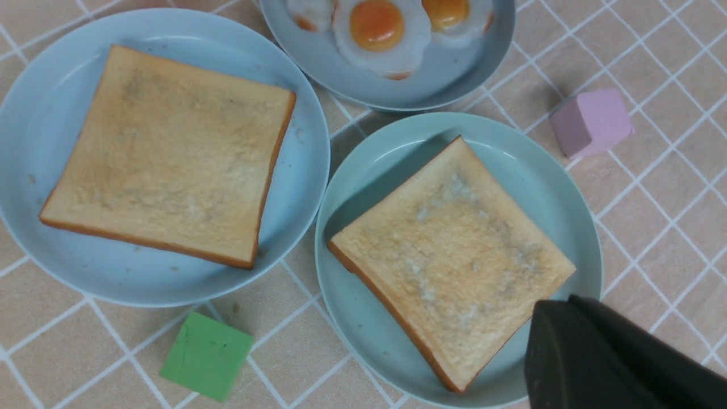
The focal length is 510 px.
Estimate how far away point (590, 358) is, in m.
0.092
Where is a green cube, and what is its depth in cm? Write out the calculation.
Pixel: (208, 354)
Opposite edges: (174, 341), (239, 371)
Apparent size = sqrt((239 - 174)^2 + (371 - 341)^2) = 72 px
Actual size: about 3.6 cm
Distance from the camera = focal length * actual size / apparent size = 510 * 3.6 / 72 = 25.5 cm
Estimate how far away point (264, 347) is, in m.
0.302
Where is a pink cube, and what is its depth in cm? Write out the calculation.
Pixel: (592, 124)
Opposite edges: (580, 93), (602, 152)
Apparent size = sqrt((602 - 580)^2 + (152 - 93)^2) = 63 px
Actual size: about 4.9 cm
Distance from the camera = focal length * actual size / apparent size = 510 * 4.9 / 63 = 39.7 cm
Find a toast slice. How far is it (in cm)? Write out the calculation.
Pixel: (162, 186)
Opposite edges: (79, 134), (269, 183)
Apparent size = sqrt((269 - 79)^2 + (183 - 134)^2) = 196 px
Actual size: about 11.5 cm
Distance from the camera = focal length * actual size / apparent size = 510 * 11.5 / 196 = 29.9 cm
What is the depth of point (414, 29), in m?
0.391
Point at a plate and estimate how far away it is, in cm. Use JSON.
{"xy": [132, 274], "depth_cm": 29.5}
